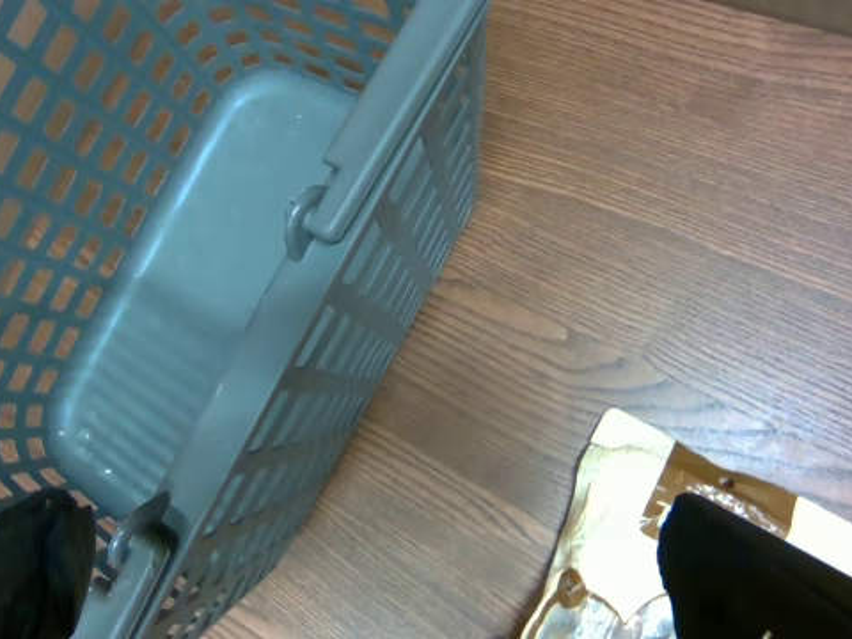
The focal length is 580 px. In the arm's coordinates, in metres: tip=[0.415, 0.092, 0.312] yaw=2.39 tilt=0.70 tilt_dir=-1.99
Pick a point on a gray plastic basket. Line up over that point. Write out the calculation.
Gray plastic basket: at (132, 194)
Spot straight below the gripper: (478, 460)
Offset right in the picture ≈ -0.250 m
Offset up in the picture ≈ 0.192 m
Picture right, in the arm's axes = (cos(yaw), sin(yaw)) = (cos(2.39), sin(2.39)) = (-0.731, 0.683)
Picture up, in the arm's axes = (-sin(yaw), cos(yaw)) = (-0.683, -0.731)
Move = offset right · picture right + offset up · picture up = -0.250 · (-0.731, 0.683) + 0.192 · (-0.683, -0.731) = (0.052, -0.311) m
Goal = tip + move = (0.415, 0.092) + (0.052, -0.311) = (0.467, -0.219) m
Length of the move = √(0.052² + (-0.311)²) = 0.315 m
Lined up before the move (within 0.02 m)? 0.315 ≥ 0.02, so no
